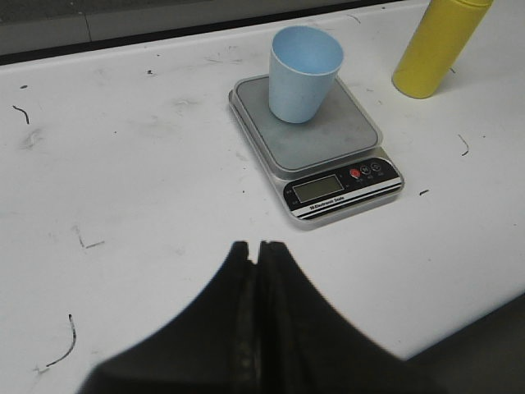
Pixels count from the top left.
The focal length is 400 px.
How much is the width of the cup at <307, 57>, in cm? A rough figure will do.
It measures about 7 centimetres.
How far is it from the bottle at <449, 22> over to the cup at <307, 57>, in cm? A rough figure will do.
Just about 18 centimetres.
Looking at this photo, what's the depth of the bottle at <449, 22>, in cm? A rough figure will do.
Maybe 48 centimetres.
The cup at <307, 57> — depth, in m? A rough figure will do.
0.45 metres from the camera.
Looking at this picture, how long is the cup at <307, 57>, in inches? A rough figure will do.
Best guess, 4 inches.
